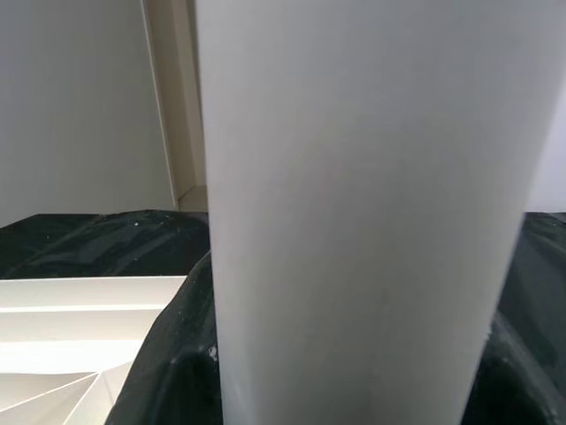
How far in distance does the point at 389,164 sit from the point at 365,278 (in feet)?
0.06

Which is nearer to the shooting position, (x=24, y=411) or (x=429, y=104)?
(x=429, y=104)

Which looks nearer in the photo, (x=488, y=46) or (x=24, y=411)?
(x=488, y=46)

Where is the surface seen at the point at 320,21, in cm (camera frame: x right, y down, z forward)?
(0.4, -2.2, 4.3)

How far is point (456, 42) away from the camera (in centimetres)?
4.2

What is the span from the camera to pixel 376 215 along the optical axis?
0.05 m

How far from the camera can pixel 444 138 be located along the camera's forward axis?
0.150ft

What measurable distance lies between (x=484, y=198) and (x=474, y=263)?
10 mm

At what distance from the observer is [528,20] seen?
43 millimetres

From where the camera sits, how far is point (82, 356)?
0.26 metres

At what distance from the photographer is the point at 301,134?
0.05 meters

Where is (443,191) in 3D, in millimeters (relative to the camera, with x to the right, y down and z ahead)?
(22, -2, 48)

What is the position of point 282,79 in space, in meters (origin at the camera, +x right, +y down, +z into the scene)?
(0.000, -0.017, 0.046)

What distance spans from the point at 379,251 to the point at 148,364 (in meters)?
0.04

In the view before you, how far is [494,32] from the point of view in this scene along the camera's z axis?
0.138ft

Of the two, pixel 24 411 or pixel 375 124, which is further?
pixel 24 411

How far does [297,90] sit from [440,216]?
1.02 inches

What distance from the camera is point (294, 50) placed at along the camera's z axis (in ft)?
0.15

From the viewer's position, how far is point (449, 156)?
0.05m

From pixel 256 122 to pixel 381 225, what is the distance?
2.2 cm
